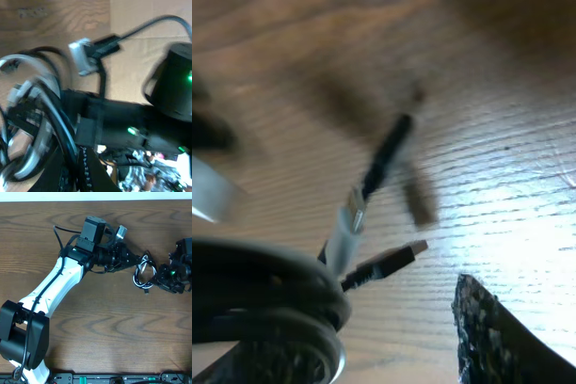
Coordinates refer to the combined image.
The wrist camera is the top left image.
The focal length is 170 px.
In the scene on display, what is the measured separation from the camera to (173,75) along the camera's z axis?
0.506ft

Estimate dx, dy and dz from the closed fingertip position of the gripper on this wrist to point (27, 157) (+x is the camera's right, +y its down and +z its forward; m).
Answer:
(-0.059, 0.029, 0.077)

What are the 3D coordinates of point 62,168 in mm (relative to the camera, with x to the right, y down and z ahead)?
(-14, 30, 70)

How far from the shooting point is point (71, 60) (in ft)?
1.564

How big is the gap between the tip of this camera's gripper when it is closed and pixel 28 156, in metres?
0.100

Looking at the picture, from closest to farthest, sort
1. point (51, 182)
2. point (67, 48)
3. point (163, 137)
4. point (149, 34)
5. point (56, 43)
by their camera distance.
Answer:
point (51, 182) → point (163, 137) → point (56, 43) → point (67, 48) → point (149, 34)

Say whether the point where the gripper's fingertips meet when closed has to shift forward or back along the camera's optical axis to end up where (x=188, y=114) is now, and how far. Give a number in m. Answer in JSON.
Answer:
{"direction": "forward", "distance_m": 0.070}

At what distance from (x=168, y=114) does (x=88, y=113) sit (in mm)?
75

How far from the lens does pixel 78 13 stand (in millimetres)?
486

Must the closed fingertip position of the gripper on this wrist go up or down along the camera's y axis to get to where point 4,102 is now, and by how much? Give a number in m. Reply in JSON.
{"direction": "up", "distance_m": 0.022}

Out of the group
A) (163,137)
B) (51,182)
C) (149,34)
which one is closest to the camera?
(51,182)

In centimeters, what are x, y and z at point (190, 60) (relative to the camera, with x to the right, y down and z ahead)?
(7.2, -2.7, 14.2)

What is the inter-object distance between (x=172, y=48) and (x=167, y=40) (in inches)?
24.88

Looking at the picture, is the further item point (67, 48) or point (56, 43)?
point (67, 48)

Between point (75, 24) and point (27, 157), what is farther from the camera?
point (75, 24)

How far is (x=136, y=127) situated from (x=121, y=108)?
2.5cm

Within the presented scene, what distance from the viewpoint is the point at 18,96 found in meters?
0.183

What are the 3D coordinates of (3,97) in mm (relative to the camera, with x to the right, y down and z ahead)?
(-155, 3, 275)

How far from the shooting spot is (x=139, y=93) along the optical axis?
0.851m

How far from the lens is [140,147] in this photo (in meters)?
0.191

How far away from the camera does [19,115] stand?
6.85 inches

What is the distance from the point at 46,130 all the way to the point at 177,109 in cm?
12.4

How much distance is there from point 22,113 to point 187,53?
16.3 centimetres

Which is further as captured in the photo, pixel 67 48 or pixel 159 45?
pixel 159 45

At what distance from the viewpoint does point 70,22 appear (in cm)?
45.4

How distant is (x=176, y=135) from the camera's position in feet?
0.613
